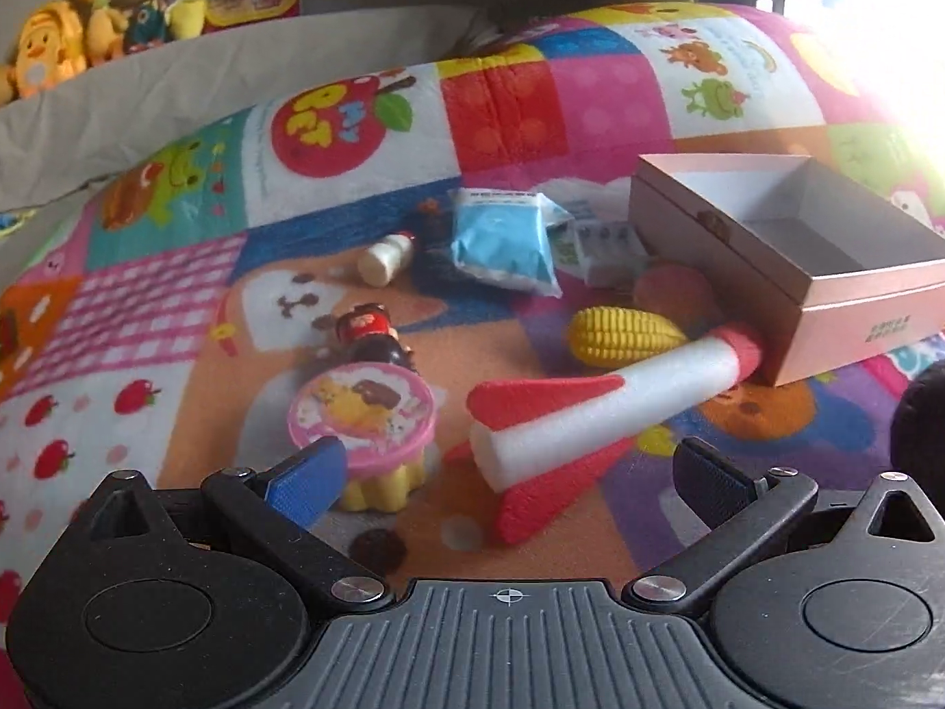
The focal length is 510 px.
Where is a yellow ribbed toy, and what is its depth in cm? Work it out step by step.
Position in the image: (602, 336)
Endpoints: (567, 337), (686, 337)
Size in the image = 686 - 567 = 119 px
Actual size ≈ 6.3 cm
Distance from the camera = focal length * actual size / size in the image = 510 * 6.3 / 119 = 27.0 cm
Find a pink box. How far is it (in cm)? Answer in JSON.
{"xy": [823, 286], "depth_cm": 22.5}
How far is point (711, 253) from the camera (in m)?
0.300
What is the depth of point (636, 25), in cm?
50.9
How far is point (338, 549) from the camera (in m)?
0.176
